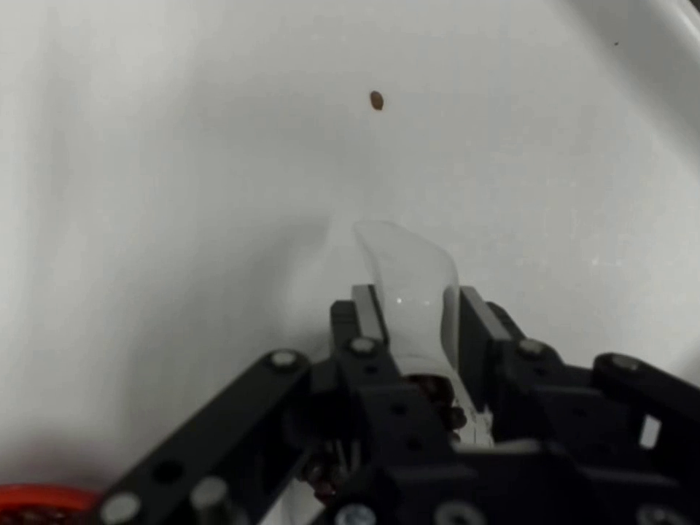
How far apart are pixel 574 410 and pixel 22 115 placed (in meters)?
0.226

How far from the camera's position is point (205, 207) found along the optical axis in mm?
226

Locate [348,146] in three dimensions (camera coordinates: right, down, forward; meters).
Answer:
(-0.001, -0.050, 0.232)

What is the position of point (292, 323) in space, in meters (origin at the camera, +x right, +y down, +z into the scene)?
(-0.026, 0.027, 0.236)

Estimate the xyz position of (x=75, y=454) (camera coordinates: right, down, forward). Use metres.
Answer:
(-0.121, 0.085, 0.228)

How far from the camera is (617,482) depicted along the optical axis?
0.266 ft

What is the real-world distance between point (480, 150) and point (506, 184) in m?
0.019

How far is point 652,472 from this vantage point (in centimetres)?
8.5

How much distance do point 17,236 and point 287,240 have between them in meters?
0.114

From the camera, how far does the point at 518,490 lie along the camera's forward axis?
0.089 metres

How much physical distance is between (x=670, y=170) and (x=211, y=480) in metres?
0.250

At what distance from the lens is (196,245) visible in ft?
0.745

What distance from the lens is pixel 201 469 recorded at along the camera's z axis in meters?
0.086

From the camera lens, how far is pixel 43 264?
219mm

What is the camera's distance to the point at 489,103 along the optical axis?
9.42 inches

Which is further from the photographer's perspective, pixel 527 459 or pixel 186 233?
pixel 186 233

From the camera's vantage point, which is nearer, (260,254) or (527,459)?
(527,459)

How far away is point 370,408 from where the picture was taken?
98 mm

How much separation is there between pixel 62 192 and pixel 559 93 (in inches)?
8.62

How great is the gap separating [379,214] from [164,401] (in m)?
0.126

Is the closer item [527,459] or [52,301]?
[527,459]
